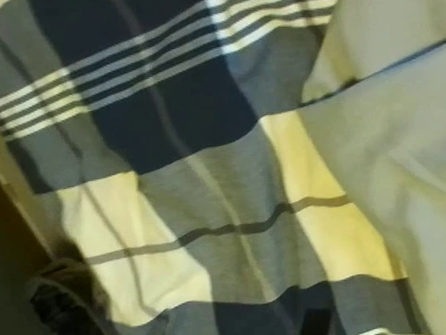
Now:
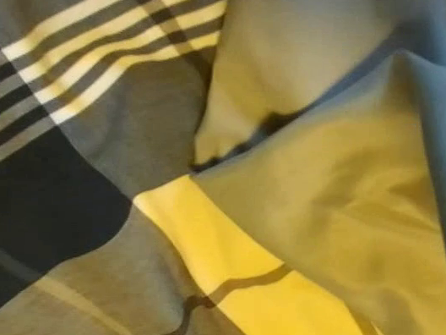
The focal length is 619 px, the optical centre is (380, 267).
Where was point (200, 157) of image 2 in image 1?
[304, 98]
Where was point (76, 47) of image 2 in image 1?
[247, 7]
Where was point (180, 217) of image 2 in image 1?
[286, 140]
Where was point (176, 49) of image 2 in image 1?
[305, 21]
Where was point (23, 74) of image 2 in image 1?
[214, 17]
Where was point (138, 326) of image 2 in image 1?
[241, 211]
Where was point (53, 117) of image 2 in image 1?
[223, 48]
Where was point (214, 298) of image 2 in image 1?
[295, 206]
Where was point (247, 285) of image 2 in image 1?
[319, 204]
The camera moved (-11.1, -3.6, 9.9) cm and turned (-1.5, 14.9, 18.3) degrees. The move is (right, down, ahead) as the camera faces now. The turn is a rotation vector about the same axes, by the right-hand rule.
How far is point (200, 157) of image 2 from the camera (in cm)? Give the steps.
Match in image 1: (304, 98)
Lens distortion: small
Without the rotation = (304, 98) rotated by (1.5, -14.9, -18.3) degrees = (74, 129)
Parallax in x = 74 - 200 = -126 px
Pixels from centre = 74 - 380 = -306 px
Depth = (focal length * move right - pixels from centre * move ahead) / parallax = (619 * (-11.1) - (-306) * 9.9) / (-126) = (-6870.9 - (-3029.4)) / (-126) = -3841.5 / (-126) = 30.5 cm
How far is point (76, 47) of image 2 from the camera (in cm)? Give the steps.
Match in image 1: (247, 7)
Lens distortion: small
Without the rotation = (247, 7) rotated by (1.5, -14.9, -18.3) degrees = (-28, 46)
Parallax in x = -28 - 76 = -104 px
Pixels from centre = -28 - 380 = -408 px
Depth = (focal length * move right - pixels from centre * move ahead) / parallax = (619 * (-11.1) - (-408) * 9.9) / (-104) = (-6870.9 - (-4039.2)) / (-104) = -2831.7 / (-104) = 27.2 cm
